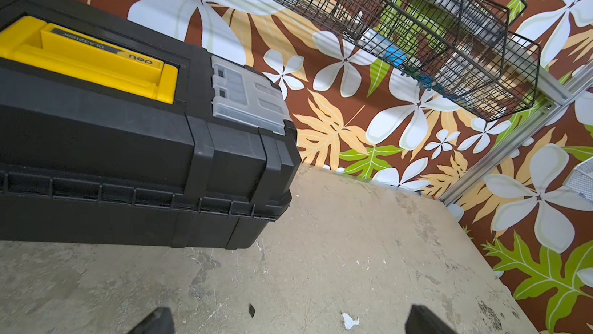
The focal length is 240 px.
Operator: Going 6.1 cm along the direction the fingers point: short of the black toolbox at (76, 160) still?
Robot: Yes.
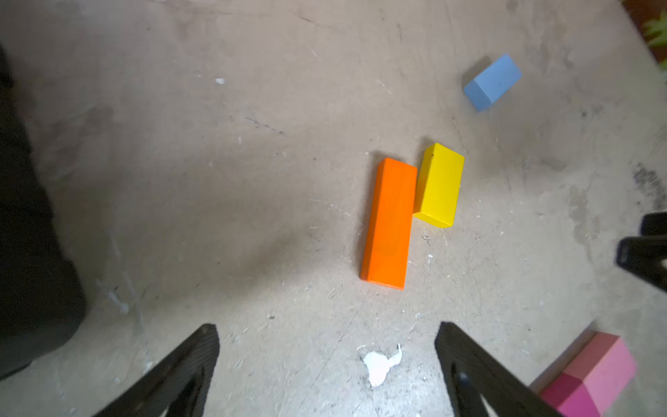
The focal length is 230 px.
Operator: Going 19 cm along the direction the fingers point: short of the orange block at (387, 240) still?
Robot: No.
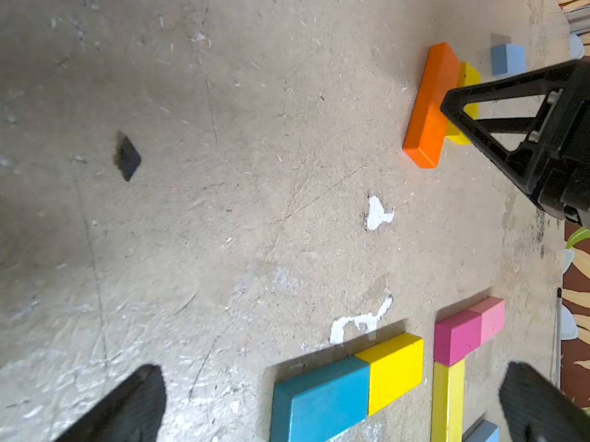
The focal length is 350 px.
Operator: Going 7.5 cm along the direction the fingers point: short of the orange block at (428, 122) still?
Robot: Yes.
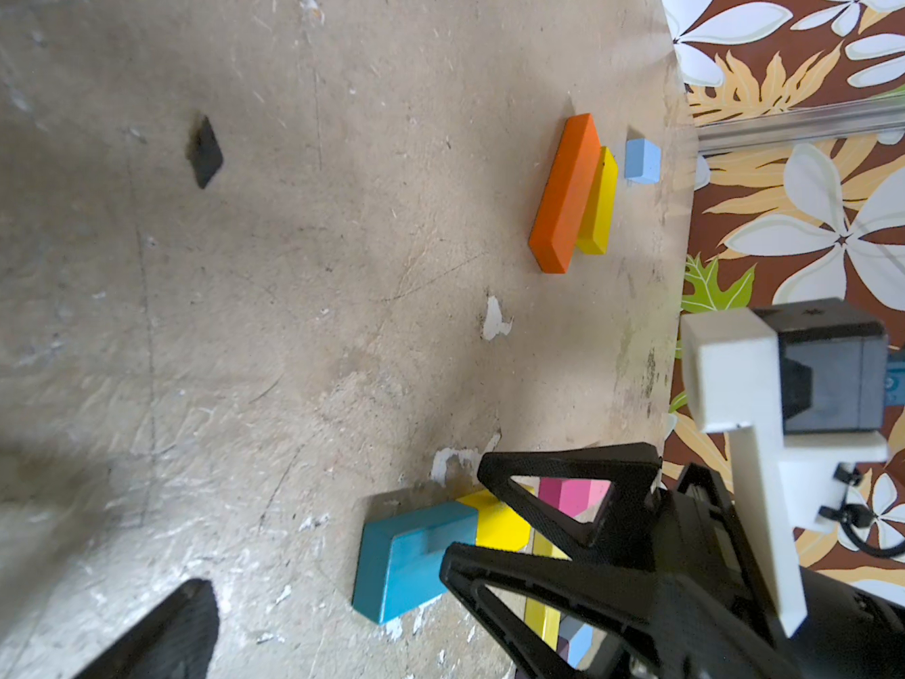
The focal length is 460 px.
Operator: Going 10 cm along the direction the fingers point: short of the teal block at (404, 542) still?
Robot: No.
